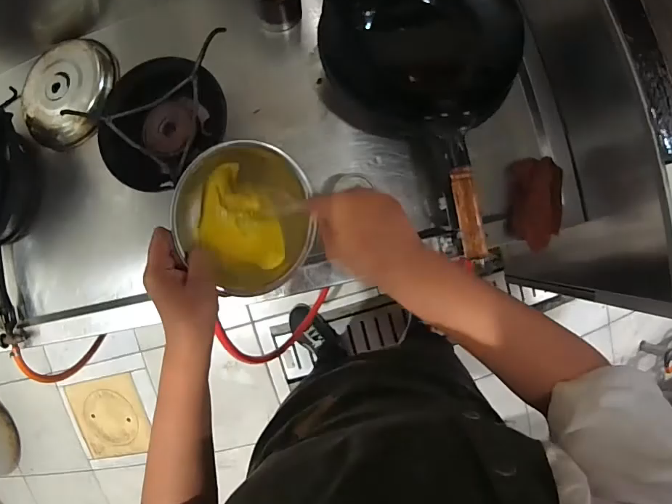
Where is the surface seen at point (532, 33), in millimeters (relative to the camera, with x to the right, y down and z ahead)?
(393, -434, 753)

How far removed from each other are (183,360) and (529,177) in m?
0.610

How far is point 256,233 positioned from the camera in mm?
491

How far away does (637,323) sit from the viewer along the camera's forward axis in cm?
153.6

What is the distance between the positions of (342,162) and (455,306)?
434 millimetres

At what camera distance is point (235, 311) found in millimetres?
1403

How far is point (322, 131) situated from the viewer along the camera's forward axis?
739mm

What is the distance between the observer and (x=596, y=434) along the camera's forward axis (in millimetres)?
255

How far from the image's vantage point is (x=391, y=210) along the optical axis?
362 millimetres

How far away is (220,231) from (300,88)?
40.6 centimetres

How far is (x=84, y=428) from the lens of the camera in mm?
1409

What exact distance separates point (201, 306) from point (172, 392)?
0.085 metres

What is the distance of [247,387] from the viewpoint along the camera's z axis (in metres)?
1.364

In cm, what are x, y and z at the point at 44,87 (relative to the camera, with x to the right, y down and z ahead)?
(-55.6, -31.1, 67.5)

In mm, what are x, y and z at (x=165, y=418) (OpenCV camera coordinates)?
(-158, 156, 374)

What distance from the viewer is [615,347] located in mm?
1470
